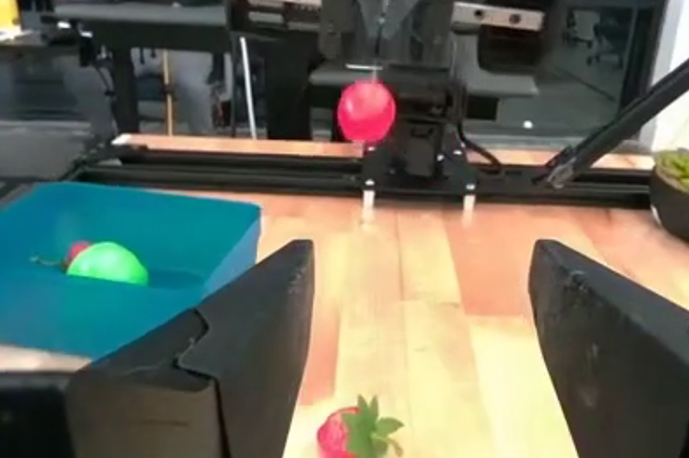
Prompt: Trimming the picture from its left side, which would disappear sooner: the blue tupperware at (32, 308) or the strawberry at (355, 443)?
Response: the blue tupperware

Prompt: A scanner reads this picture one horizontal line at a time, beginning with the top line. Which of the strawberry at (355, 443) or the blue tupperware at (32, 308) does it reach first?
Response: the blue tupperware

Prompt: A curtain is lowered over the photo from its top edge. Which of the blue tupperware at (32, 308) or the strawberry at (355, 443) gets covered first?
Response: the blue tupperware

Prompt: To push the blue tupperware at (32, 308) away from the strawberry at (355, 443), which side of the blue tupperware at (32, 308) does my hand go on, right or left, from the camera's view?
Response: right

